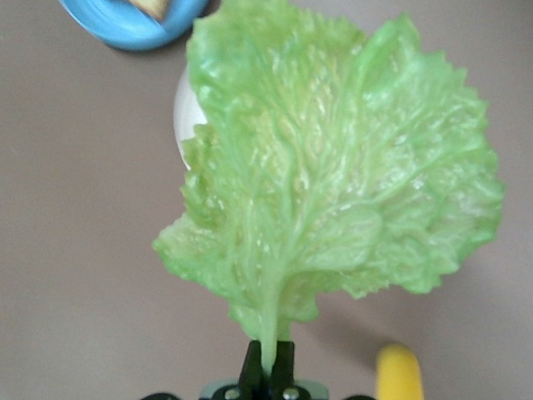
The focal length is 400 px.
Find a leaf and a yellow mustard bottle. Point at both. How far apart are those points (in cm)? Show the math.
Leaf: at (338, 180), depth ≈ 11.9 cm
Yellow mustard bottle: at (399, 384), depth ≈ 35.3 cm
Difference across the image ≈ 17.7 cm
Depth difference = 35.3 - 11.9 = 23.4 cm
Straight-line distance = √(difference across the image² + depth difference²) = √(17.7² + 23.4²) = 29.3 cm
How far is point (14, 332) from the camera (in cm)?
59.1
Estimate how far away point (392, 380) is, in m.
0.359
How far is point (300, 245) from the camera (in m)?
0.125
